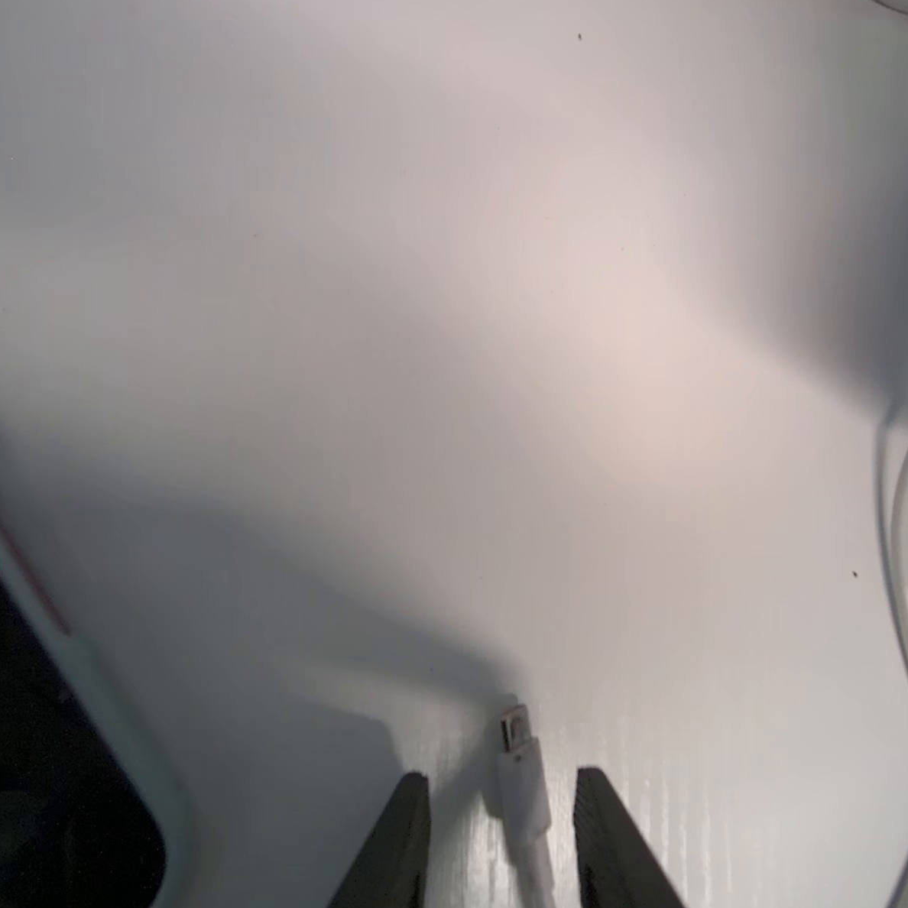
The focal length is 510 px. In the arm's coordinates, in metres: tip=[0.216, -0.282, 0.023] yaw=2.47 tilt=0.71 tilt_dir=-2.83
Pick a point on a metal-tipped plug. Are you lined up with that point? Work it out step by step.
Metal-tipped plug: pixel (513, 731)
Where the gripper would land if lowered straight down: (484, 758)
Gap right in the picture: about 0.005 m
Gap up in the picture: about 0.005 m
Picture right, in the arm's axes = (cos(yaw), sin(yaw)) = (cos(2.47), sin(2.47)) = (-0.783, 0.622)
Picture up, in the arm's axes = (-sin(yaw), cos(yaw)) = (-0.622, -0.783)
Move = gap right * picture right + gap up * picture up = 0.005 * (-0.783, 0.622) + 0.005 * (-0.622, -0.783) = (-0.007, -0.001) m
Target = tip + move = (0.216, -0.282) + (-0.007, -0.001) = (0.209, -0.283) m
Distance to move = sqrt((-0.007)^2 + (-0.001)^2) = 0.007 m
Lined up (within 0.02 m)? 0.007 < 0.02, so yes
